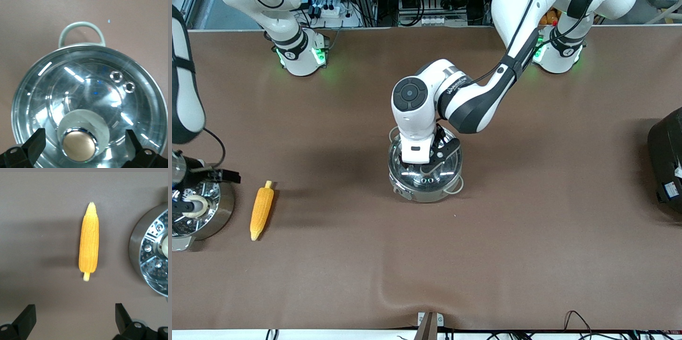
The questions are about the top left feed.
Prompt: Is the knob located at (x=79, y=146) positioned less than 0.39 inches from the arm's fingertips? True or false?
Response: false

